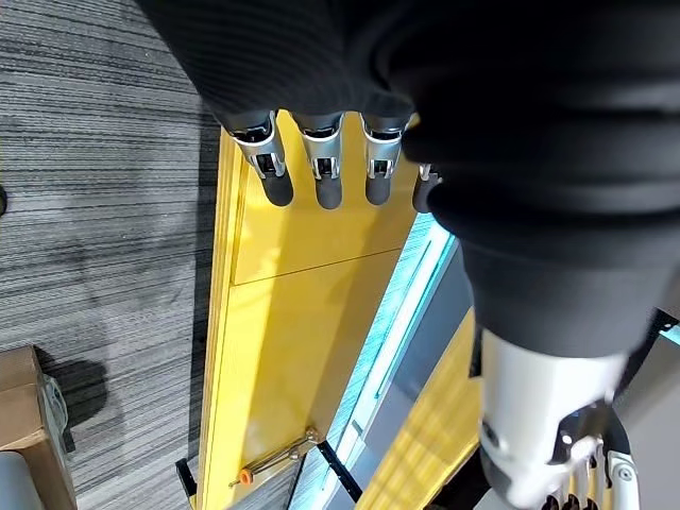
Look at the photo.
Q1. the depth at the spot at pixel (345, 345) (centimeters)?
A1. Close to 90.5 cm.

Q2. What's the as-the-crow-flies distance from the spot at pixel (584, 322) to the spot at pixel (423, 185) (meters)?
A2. Roughly 0.106 m.

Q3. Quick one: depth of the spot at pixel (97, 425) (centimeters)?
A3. Its depth is about 75.1 cm.

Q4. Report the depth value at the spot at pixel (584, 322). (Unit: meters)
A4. 0.056 m, roughly.

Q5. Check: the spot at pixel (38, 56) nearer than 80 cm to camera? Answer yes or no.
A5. Yes

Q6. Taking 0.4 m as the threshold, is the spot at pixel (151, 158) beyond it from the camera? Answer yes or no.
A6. Yes

